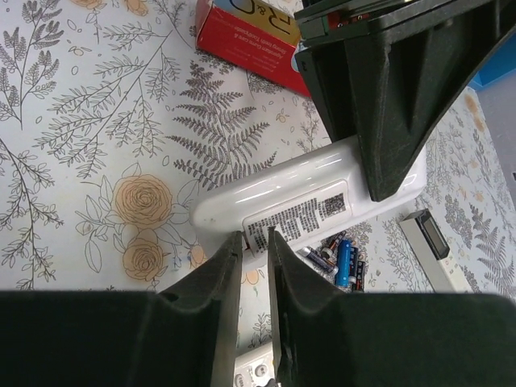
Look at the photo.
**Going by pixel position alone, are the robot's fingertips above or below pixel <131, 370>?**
above

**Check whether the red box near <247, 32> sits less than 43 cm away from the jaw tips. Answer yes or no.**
yes

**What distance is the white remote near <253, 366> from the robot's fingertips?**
about 10.4 cm

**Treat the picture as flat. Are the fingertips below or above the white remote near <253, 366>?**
above

